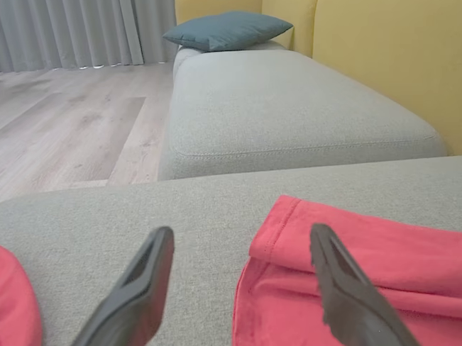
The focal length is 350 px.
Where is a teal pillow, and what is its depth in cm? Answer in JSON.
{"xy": [231, 30], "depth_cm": 159.3}
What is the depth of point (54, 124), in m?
1.881
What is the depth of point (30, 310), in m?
0.240
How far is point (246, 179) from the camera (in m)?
0.450
